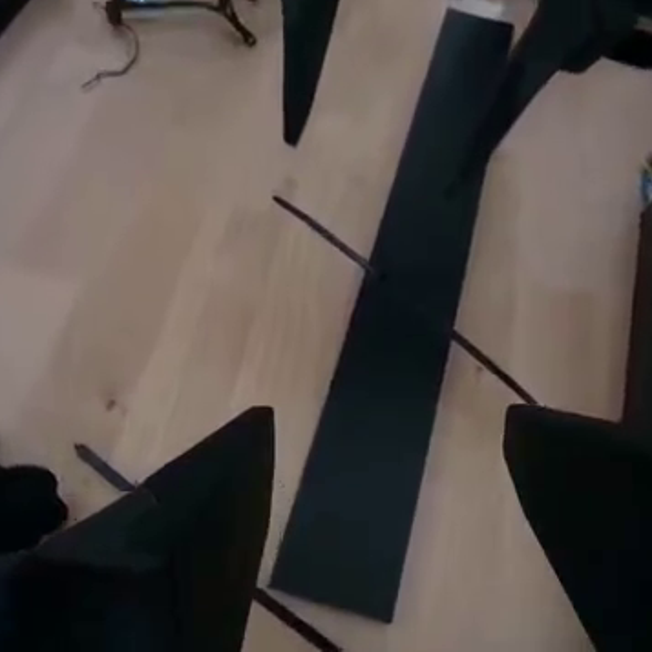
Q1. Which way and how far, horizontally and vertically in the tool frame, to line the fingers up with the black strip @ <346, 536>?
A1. 10 mm to the left, then 109 mm down

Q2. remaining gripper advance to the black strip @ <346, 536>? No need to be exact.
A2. 103 mm

